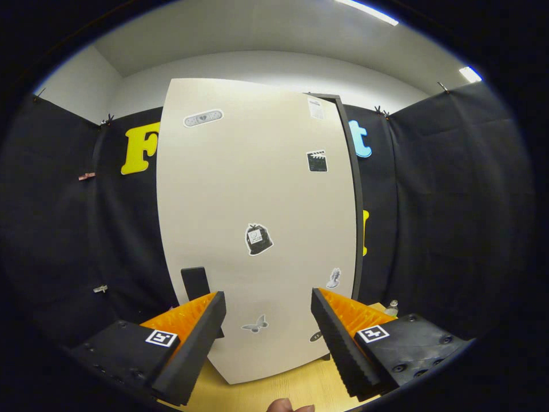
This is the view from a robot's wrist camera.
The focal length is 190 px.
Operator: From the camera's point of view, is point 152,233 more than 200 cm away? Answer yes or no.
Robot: no
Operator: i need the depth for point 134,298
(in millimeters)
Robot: 686 mm
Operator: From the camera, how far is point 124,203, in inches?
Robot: 28.0 in
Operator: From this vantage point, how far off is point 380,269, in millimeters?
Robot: 983 mm
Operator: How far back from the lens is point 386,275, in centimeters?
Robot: 99.4 cm
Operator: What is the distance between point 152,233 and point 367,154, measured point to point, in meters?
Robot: 1.231 m
